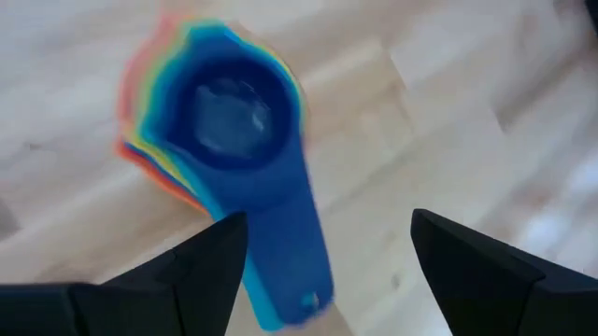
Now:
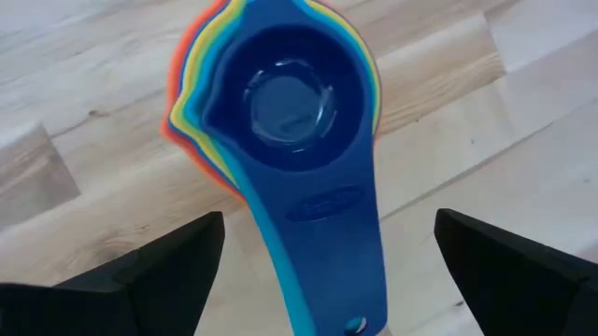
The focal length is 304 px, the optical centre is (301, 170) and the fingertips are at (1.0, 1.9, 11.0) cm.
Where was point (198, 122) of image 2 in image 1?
[154, 138]
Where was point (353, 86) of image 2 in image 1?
[282, 101]
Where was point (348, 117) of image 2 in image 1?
[280, 127]
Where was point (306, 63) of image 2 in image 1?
[242, 85]
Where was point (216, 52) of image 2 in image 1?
[167, 78]
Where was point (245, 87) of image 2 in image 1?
[192, 107]
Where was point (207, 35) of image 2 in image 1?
[156, 64]
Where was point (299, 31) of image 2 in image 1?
[234, 59]
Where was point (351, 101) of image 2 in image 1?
[282, 114]
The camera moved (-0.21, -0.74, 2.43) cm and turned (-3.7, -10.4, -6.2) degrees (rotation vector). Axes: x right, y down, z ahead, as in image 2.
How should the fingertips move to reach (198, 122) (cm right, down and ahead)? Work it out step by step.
Match in image 1: (154, 138)
Lens distortion: small, but the point shifts too little to triangulate reliably
Depth by eye ≈ 10.1 cm
Right of the camera = (x − centre x) × depth / focal length = (198 − 301) × 10.1 / 304 = -3.4 cm
Down from the camera = (y − centre y) × depth / focal length = (122 − 170) × 10.1 / 304 = -1.6 cm
From the fingertips = (right, down, depth) − fingertips = (-3.4, -1.6, 10.1) − (1.0, 1.9, 11.0) = (-4.4, -3.5, -0.9) cm
Between the fingers? no
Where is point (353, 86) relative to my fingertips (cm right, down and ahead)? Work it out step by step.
Match in image 1: (282, 101)
Lens distortion: small, but the point shifts too little to triangulate reliably
Depth by eye ≈ 11.3 cm
Right of the camera = (x − centre x) × depth / focal length = (353 − 301) × 11.3 / 304 = 1.9 cm
Down from the camera = (y − centre y) × depth / focal length = (86 − 170) × 11.3 / 304 = -3.1 cm
From the fingertips = (right, down, depth) − fingertips = (1.9, -3.1, 11.3) − (1.0, 1.9, 11.0) = (0.9, -5.0, 0.3) cm
Between the fingers? no
